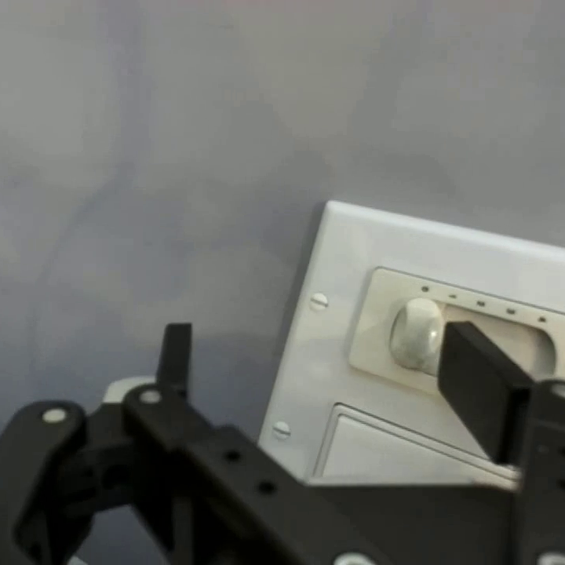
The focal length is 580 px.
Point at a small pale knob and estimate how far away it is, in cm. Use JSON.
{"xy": [416, 332], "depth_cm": 17.9}
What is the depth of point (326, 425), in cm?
19.3
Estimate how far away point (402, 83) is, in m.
0.191
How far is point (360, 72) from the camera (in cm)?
19.8
